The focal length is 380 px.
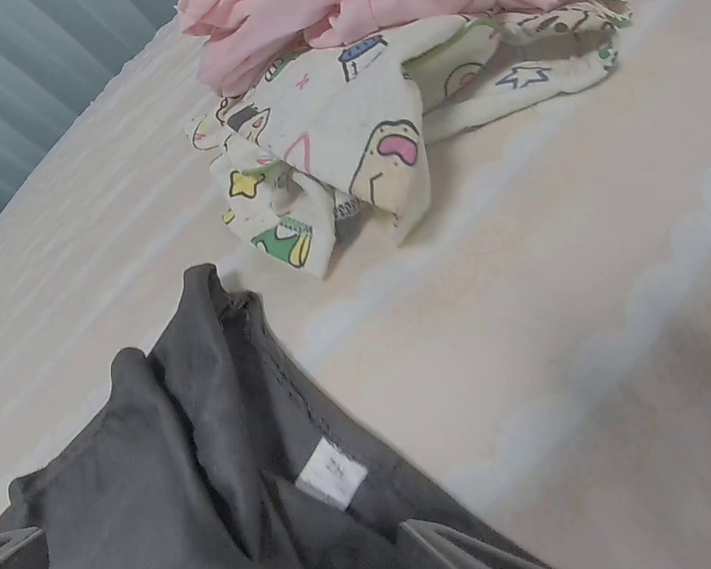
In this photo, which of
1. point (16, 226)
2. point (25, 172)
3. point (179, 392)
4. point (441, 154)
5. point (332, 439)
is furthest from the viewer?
point (25, 172)

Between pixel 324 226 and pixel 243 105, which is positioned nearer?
pixel 324 226

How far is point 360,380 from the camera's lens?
14.1cm

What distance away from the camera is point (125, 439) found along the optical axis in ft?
0.497

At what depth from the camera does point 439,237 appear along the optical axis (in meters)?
0.163

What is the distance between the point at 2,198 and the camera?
40.21 inches

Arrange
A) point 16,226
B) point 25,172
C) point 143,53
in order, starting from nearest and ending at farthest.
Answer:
1. point 16,226
2. point 143,53
3. point 25,172

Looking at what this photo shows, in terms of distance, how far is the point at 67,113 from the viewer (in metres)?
1.047

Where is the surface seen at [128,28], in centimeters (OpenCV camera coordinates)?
(-68.0, -91.0, 104.4)

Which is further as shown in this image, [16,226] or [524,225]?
[16,226]

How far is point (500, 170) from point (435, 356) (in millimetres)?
86

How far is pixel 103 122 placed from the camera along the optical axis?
583 mm

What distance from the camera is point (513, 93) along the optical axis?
178mm

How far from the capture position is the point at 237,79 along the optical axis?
0.793 feet

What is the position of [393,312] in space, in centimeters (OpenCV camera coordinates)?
(1.5, 1.0, 15.2)

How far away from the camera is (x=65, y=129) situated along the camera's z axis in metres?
1.068

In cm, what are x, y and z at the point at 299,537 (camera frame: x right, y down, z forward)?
(-1.3, 8.1, 11.0)

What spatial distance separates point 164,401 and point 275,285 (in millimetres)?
74

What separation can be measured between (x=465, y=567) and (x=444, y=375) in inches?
2.71

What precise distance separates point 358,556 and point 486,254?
0.113 m

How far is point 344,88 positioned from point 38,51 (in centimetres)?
141.9

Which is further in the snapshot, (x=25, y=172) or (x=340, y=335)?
(x=25, y=172)

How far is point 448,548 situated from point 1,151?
160.0cm
